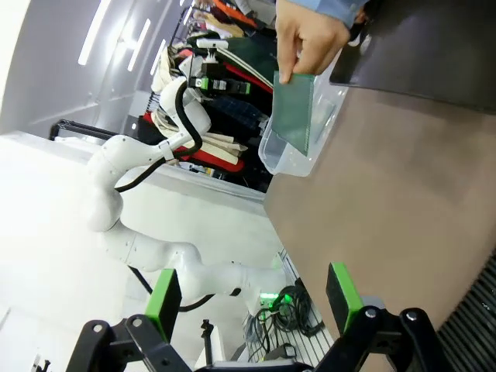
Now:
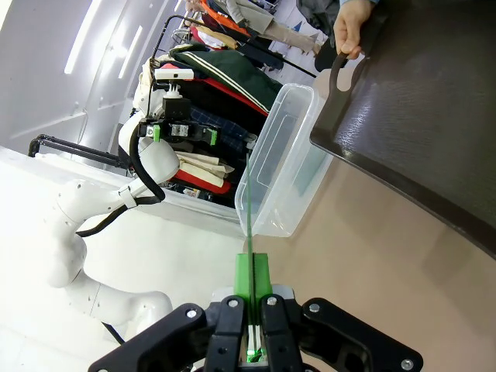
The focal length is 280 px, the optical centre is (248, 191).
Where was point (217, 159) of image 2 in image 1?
[232, 138]
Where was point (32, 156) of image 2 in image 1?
[52, 139]
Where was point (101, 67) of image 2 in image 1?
[113, 59]
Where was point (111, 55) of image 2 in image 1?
[122, 47]
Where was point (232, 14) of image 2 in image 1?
[240, 6]
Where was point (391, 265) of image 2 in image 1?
[389, 172]
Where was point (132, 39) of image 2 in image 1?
[140, 32]
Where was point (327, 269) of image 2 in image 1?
[340, 191]
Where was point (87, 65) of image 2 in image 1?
[99, 57]
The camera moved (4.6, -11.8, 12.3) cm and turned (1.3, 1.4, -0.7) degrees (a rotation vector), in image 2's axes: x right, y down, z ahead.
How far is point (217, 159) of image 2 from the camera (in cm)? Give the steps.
Match in image 1: (232, 138)
Lens distortion: small
Without the rotation = (232, 138) rotated by (-1.3, -1.4, 0.7) degrees = (226, 144)
Disparity in y = 144 - 159 = -15 px
Pixels from centre = 144 - 191 = -47 px
Depth = (focal length × move down - pixels from centre × move ahead) / disparity = (280 × (-11.8) - (-47) × 12.3) / (-15) = (-3304 - (-578.1)) / (-15) = -2725.9 / (-15) = 181.7 cm
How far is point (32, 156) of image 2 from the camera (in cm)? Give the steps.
Match in image 1: (52, 139)
Lens distortion: too large to triangulate
Estimated depth ≈ 164.0 cm
